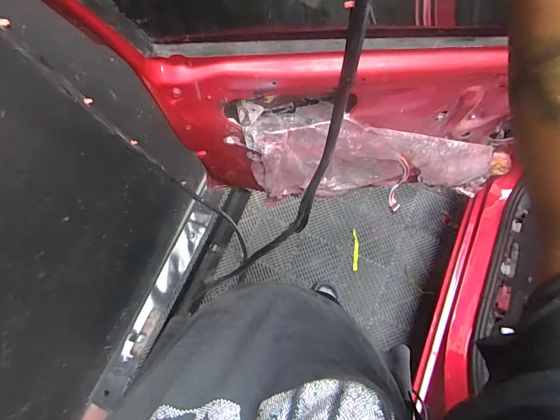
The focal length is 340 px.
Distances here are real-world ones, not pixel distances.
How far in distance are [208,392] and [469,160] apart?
93.1cm

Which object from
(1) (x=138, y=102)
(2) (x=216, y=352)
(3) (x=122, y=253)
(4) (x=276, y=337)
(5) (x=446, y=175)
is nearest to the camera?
(2) (x=216, y=352)

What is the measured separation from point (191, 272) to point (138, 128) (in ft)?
2.395

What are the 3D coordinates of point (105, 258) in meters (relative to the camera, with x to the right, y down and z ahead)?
(-0.517, 0.144, 1.025)

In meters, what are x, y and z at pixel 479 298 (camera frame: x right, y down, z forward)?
(0.655, 0.291, 1.134)

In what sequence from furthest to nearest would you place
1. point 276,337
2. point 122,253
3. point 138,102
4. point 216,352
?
1. point 122,253
2. point 138,102
3. point 276,337
4. point 216,352

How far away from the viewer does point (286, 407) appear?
26.9 cm

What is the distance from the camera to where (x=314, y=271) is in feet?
4.872

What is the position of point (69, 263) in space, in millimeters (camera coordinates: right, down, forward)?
(-525, 133, 861)

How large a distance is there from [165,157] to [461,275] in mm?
1039

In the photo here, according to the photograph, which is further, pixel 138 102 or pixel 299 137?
pixel 138 102

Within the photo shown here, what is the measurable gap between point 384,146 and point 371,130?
6.4 centimetres

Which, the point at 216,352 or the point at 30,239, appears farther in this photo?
the point at 30,239

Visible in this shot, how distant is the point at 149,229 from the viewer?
1.256 metres

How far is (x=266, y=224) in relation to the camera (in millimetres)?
1519

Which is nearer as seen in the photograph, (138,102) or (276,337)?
(276,337)

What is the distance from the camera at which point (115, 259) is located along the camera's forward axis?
1104 millimetres

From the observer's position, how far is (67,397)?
3.678ft

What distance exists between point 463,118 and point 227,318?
75.1cm

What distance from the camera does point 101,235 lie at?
96.0 cm

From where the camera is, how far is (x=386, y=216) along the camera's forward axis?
5.027 feet

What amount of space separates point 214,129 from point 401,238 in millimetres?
1093

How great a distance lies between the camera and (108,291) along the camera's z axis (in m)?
1.127
